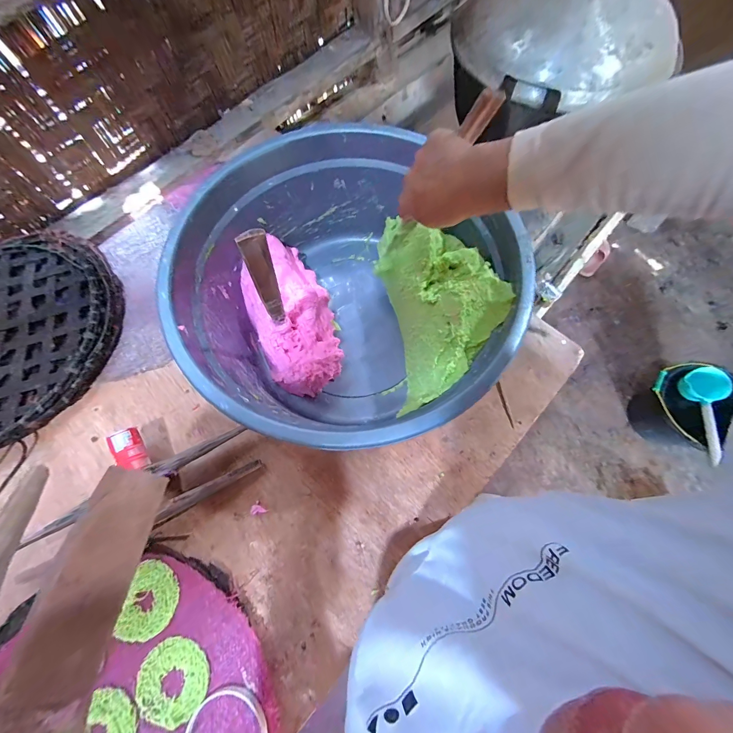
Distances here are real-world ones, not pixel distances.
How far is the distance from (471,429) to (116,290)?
61.7 centimetres

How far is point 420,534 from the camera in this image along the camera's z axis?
0.415 meters

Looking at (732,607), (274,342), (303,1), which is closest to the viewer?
(732,607)

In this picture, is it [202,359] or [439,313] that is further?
[439,313]

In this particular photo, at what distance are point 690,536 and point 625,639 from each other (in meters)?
0.061

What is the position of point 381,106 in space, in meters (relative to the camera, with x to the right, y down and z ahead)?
(0.043, -0.732, 0.898)

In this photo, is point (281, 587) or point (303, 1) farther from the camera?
point (303, 1)

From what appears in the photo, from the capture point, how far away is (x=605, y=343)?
1481 mm

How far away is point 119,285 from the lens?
54.0 centimetres

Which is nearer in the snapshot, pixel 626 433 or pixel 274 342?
pixel 274 342

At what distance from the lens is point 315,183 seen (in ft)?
1.541

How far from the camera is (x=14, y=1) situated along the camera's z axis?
15.55 inches

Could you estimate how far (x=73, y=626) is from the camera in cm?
11.8

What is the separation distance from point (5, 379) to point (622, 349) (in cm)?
199.4

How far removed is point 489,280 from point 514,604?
12.12 inches

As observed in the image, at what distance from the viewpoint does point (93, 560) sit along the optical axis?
0.420 feet

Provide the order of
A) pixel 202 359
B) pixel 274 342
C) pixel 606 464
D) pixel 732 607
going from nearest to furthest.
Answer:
pixel 732 607 < pixel 202 359 < pixel 274 342 < pixel 606 464

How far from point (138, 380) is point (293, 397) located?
24.8 cm

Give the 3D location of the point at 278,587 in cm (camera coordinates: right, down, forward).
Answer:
(-11.2, 28.0, 40.3)

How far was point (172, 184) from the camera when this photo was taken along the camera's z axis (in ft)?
2.179

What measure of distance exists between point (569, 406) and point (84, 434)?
158.0 centimetres

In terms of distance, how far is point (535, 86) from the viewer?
573mm

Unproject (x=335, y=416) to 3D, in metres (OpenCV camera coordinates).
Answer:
(-0.045, 0.073, 0.467)
